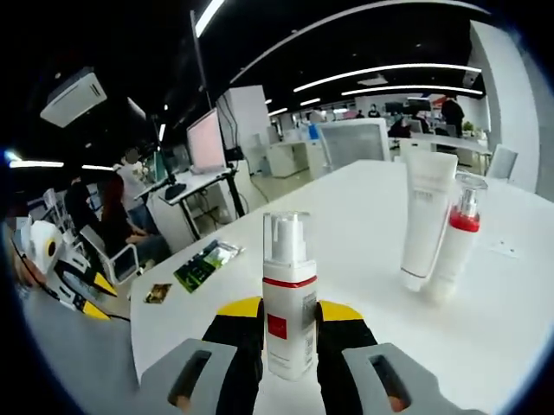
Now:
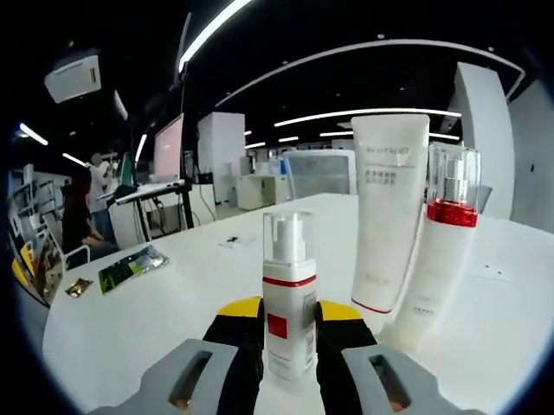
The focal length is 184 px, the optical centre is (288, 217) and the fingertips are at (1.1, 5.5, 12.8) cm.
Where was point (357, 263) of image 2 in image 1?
[405, 244]
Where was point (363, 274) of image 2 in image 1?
[409, 252]
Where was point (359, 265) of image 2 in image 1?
[407, 246]
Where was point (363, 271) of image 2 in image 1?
[410, 251]
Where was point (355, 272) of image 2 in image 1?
[404, 251]
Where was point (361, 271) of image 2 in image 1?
[408, 251]
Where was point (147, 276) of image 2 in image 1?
[229, 267]
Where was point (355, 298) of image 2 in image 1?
[404, 266]
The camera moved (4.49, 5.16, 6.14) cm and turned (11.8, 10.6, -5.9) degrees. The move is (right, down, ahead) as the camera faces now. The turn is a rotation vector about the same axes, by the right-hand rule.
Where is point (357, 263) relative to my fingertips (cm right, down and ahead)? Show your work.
Same point in image 1: (405, 244)
Lens distortion: too large to triangulate
Estimated depth ≈ 13.9 cm
Right of the camera ≈ 5.6 cm
Down from the camera ≈ 3.7 cm
Offset = (right, down, depth) − fingertips = (5.6, 3.7, 13.9) − (1.1, 5.5, 12.8) = (4.5, -1.8, 1.1) cm
Between the fingers? maybe
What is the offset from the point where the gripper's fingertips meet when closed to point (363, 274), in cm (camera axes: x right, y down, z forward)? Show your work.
Same point in image 1: (409, 252)
Lens distortion: too large to triangulate
Estimated depth ≈ 13.4 cm
Right of the camera ≈ 6.0 cm
Down from the camera ≈ 4.6 cm
Offset = (right, down, depth) − fingertips = (6.0, 4.6, 13.4) − (1.1, 5.5, 12.8) = (4.9, -0.9, 0.6) cm
Between the fingers? maybe
